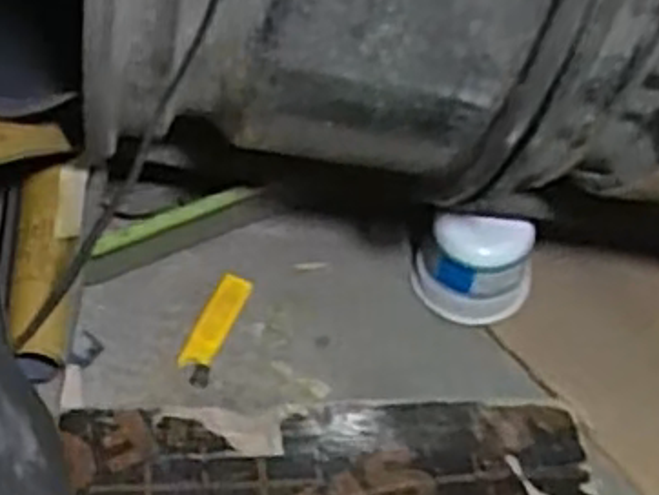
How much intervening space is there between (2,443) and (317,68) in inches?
14.30

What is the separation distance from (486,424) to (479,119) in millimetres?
175

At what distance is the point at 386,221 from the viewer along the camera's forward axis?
0.937m

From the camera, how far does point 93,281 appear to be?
0.862 m

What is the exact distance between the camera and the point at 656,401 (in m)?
0.862

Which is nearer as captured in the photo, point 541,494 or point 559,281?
point 541,494

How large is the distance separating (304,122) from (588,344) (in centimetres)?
37.8

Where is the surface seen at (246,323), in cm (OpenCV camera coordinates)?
(-6.6, 6.0, 84.8)

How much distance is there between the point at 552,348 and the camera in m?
0.878

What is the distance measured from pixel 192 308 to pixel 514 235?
257mm

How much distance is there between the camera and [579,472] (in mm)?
624

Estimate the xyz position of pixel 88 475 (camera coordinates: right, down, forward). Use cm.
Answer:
(-13.2, 12.6, 57.4)

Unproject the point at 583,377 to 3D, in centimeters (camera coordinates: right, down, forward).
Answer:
(19.9, 10.3, 86.6)

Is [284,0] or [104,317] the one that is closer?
[284,0]

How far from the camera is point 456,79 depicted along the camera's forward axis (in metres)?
0.569

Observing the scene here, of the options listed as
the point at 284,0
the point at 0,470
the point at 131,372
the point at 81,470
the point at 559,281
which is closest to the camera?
the point at 0,470

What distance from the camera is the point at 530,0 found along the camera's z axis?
523 mm

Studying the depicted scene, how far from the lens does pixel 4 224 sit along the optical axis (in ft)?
2.169

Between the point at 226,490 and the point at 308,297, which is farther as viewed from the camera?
the point at 308,297

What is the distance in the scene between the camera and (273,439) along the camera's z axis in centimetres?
59.9

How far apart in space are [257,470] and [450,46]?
246 mm

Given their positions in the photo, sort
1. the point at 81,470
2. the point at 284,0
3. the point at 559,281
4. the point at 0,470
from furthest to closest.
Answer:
the point at 559,281, the point at 81,470, the point at 284,0, the point at 0,470

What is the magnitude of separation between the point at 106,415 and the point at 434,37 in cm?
27.1
